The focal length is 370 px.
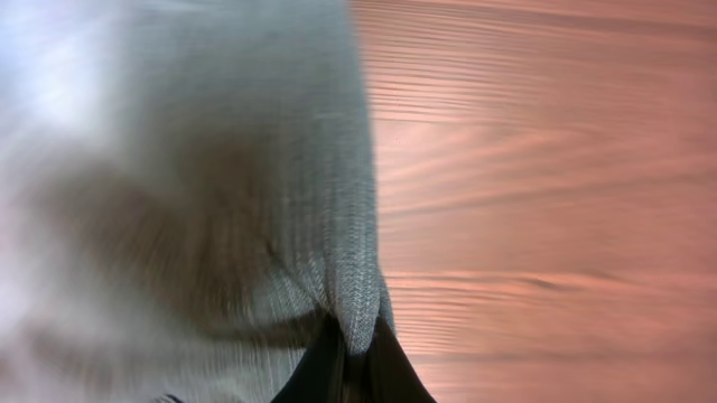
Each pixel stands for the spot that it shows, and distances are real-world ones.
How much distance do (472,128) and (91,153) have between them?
26.0 cm

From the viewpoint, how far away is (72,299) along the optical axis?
8.16 inches

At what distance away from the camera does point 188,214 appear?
219mm

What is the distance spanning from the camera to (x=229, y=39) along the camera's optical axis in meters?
0.221

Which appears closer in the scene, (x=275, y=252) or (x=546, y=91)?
(x=275, y=252)

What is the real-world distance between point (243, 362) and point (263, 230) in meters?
0.081

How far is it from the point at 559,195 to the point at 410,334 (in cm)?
17.2

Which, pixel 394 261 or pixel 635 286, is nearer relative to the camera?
pixel 394 261

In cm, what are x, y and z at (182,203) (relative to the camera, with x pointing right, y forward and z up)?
(-10.7, 21.8, 0.0)

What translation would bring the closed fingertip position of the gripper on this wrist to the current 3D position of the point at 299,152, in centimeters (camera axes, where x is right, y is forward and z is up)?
(-3.8, 13.9, 6.6)

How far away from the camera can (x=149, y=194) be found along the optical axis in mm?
213

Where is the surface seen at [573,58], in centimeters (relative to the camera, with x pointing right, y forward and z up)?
(17.3, 29.3, 11.7)

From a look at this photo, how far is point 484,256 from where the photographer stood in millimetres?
306

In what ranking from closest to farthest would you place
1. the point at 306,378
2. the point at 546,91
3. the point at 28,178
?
the point at 306,378 → the point at 28,178 → the point at 546,91

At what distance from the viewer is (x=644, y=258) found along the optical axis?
0.324 meters

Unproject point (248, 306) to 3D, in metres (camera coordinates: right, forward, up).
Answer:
(-0.069, 0.223, -0.063)

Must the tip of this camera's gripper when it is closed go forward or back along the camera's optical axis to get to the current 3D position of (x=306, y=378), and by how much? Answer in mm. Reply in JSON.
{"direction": "back", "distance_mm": 34}

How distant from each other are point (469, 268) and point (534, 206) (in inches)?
2.97

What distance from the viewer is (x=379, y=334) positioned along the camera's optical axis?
7.9 centimetres

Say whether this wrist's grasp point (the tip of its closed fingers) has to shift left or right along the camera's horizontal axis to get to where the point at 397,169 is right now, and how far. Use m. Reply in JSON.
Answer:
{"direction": "right", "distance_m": 0.030}

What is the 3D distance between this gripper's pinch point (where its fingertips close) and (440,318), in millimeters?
233

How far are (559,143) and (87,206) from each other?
34.0 centimetres

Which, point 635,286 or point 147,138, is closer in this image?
point 147,138

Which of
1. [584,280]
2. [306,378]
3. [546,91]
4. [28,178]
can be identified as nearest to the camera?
[306,378]

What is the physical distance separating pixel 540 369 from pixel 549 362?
11 mm

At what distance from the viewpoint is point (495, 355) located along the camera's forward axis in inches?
12.56

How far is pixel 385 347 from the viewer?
0.240ft
